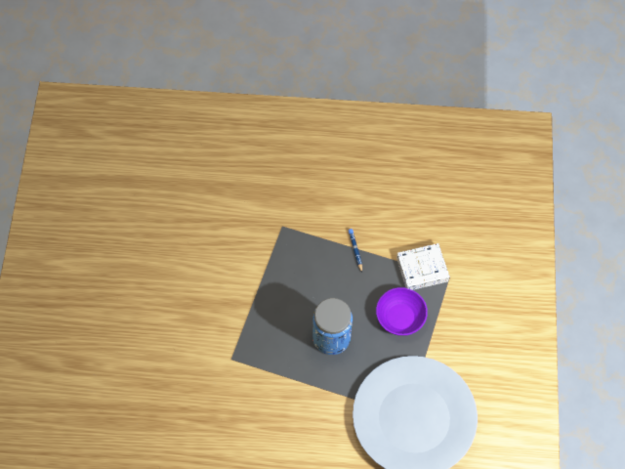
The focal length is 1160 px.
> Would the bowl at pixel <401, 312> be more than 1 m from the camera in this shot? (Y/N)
Y
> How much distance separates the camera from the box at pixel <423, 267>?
2.45 m
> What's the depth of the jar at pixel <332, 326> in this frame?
2.28 m
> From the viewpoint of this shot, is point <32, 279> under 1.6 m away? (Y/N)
N
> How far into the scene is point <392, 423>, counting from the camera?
2.33 m
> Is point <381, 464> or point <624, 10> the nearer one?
Point <381, 464>
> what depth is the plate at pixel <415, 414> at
2.34 m
